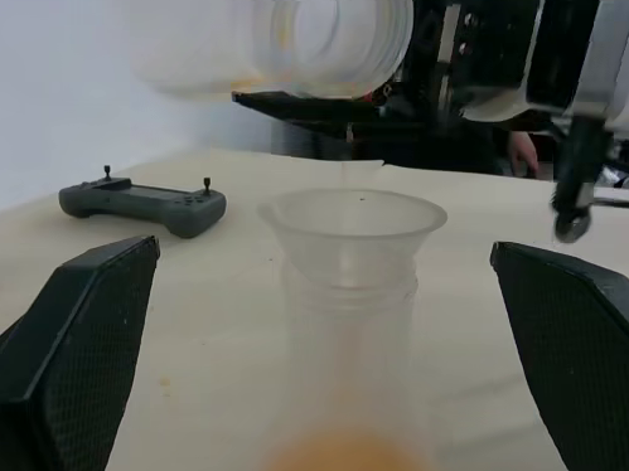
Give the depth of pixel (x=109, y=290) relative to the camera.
72 mm.
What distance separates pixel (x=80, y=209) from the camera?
612 mm.
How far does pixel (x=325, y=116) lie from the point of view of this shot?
188 mm.
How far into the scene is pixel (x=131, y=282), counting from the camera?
83 mm.
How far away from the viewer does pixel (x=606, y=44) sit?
147 mm.
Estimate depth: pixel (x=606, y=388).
69 mm.
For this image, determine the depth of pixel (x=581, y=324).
75 mm.
